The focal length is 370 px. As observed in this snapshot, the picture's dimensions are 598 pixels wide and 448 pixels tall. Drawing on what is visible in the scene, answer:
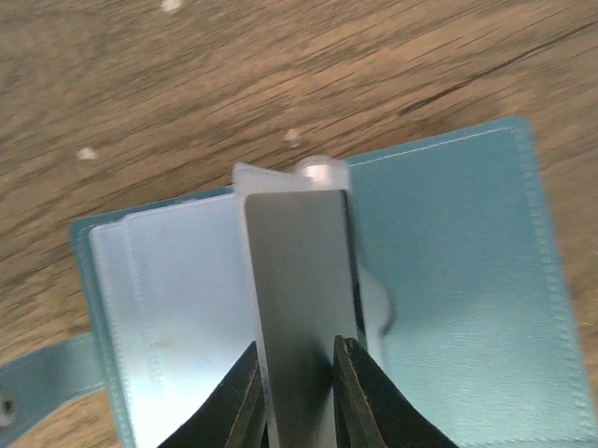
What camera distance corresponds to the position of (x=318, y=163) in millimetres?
130

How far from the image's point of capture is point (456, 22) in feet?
0.427

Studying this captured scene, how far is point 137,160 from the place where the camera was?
13.3 centimetres

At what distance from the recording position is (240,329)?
0.425ft

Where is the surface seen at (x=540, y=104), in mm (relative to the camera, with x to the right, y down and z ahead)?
(85, -44, 130)

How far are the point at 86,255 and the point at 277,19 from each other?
11.1cm

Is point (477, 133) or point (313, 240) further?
point (477, 133)

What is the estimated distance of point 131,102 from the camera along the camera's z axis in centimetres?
13.3

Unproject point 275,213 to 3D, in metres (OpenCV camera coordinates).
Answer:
(-0.006, -0.003, 0.082)

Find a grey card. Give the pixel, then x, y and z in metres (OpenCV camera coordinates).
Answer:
(299,281), at (-0.001, 0.013, 0.089)

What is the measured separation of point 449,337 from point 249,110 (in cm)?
11.0

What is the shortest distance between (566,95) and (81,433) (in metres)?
0.217

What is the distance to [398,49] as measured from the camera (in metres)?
0.131

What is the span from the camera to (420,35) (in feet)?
0.428

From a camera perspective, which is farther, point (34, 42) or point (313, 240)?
point (34, 42)

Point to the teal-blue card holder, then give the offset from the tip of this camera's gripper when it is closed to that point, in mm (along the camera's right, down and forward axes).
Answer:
[457,281], offset (55, -15, 37)

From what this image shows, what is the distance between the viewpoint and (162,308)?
0.436 ft

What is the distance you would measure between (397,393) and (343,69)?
0.358 ft
